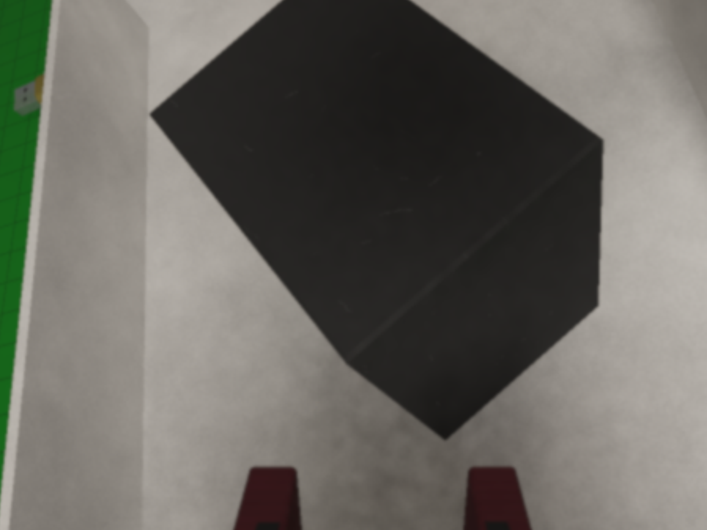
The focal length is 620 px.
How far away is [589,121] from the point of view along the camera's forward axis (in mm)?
187

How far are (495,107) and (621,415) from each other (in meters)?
0.088

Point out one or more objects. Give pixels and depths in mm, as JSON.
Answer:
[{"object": "box", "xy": [399, 189], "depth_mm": 107}, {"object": "tray", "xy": [618, 437], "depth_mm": 148}]

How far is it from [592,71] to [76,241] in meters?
0.166

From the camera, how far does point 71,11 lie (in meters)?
0.226

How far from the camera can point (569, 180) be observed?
0.101 m

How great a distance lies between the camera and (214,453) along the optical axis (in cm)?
18.4

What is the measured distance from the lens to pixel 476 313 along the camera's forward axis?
0.379 ft

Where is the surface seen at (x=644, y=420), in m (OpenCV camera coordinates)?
(0.072, 0.038, 0.147)

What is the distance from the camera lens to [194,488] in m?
0.181

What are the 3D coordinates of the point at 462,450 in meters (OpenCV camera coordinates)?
(0.028, 0.049, 0.160)

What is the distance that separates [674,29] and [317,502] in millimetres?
171

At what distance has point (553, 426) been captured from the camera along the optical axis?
15.4 centimetres

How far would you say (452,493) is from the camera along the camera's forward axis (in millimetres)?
156
